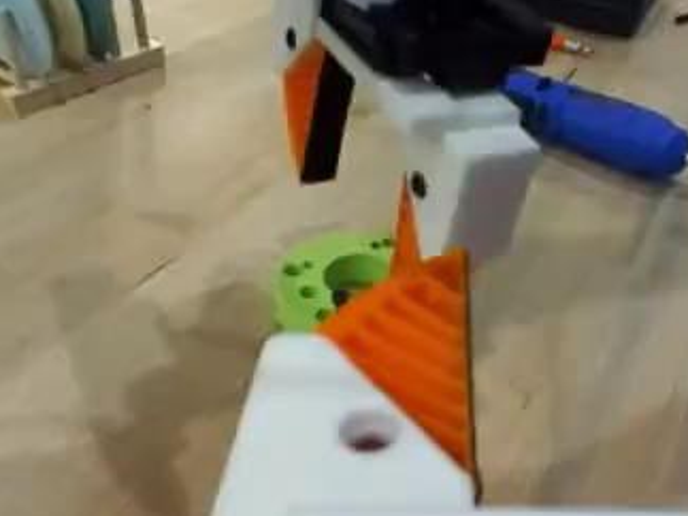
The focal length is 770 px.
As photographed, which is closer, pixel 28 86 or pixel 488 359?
pixel 488 359

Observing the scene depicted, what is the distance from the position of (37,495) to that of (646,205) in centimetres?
38.9

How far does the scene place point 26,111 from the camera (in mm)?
575

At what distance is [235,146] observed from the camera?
21.66 inches

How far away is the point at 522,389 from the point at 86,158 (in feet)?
1.064

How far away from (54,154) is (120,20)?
0.220 meters

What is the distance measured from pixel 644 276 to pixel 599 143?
0.121 metres

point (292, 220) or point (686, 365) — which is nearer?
point (686, 365)

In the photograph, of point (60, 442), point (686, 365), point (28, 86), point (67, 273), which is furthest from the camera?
point (28, 86)

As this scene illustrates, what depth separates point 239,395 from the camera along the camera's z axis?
37.2 centimetres

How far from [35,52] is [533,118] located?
0.347m

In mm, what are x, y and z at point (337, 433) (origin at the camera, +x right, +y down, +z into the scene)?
(-1, 30, 134)

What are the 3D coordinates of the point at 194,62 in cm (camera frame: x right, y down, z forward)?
(-11.9, -15.9, 65.4)

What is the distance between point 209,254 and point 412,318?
302 mm

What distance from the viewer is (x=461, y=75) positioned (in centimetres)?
25.8

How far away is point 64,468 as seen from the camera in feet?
1.125

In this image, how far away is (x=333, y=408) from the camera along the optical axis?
0.138 meters

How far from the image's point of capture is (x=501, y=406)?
1.200 feet

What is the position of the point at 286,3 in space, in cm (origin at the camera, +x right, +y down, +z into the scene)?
(-2.3, -10.7, 33.3)

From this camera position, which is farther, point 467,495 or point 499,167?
point 499,167

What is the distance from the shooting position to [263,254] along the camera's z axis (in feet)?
1.496

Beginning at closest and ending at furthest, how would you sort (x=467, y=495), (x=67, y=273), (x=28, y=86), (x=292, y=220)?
(x=467, y=495) → (x=67, y=273) → (x=292, y=220) → (x=28, y=86)

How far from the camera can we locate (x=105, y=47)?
0.604 meters
